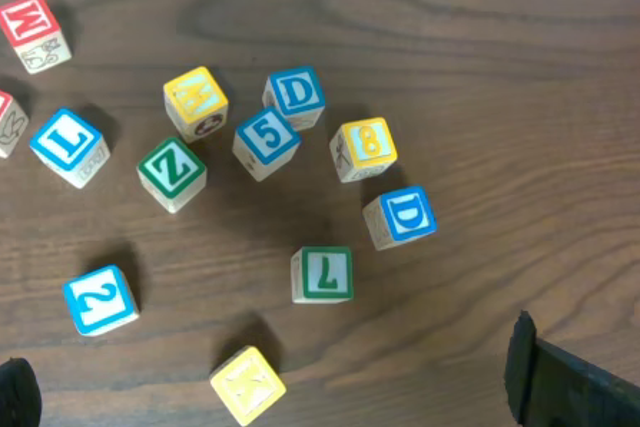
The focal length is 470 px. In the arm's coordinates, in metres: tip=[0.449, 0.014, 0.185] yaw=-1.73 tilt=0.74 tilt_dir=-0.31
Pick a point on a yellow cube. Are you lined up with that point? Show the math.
Yellow cube: at (246, 383)
Spot straight below the gripper: (222, 377)
Gap right in the image ≈ 0.014 m
Gap up in the image ≈ -0.003 m
Image right, in the arm's axes = (cos(yaw), sin(yaw)) = (cos(-1.73), sin(-1.73)) = (-0.159, -0.987)
Image up, in the arm's axes = (-sin(yaw), cos(yaw)) = (0.987, -0.159)
Move = gap right * image right + gap up * image up = 0.014 * (-0.159, -0.987) + (-0.003) * (0.987, -0.159) = (-0.005, -0.013) m
Target = tip + move = (0.449, 0.014) + (-0.005, -0.013) = (0.444, 0.001) m
Distance to move = sqrt((-0.005)^2 + (-0.013)^2) = 0.014 m
Lined up (within 0.02 m)? 0.014 < 0.02, so yes
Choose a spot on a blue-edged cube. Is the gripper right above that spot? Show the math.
Blue-edged cube: at (98, 293)
Spot straight below the gripper: (222, 377)
Gap right in the image ≈ -0.067 m
Gap up in the image ≈ 0.042 m
Image right, in the arm's axes = (cos(yaw), sin(yaw)) = (cos(-1.73), sin(-1.73)) = (-0.159, -0.987)
Image up, in the arm's axes = (-sin(yaw), cos(yaw)) = (0.987, -0.159)
Move = gap right * image right + gap up * image up = -0.067 * (-0.159, -0.987) + 0.042 * (0.987, -0.159) = (0.052, 0.059) m
Target = tip + move = (0.449, 0.014) + (0.052, 0.059) = (0.501, 0.073) m
Distance to move = sqrt(0.052^2 + 0.059^2) = 0.079 m
Lined up (within 0.02 m)? 0.079 >= 0.02, so no
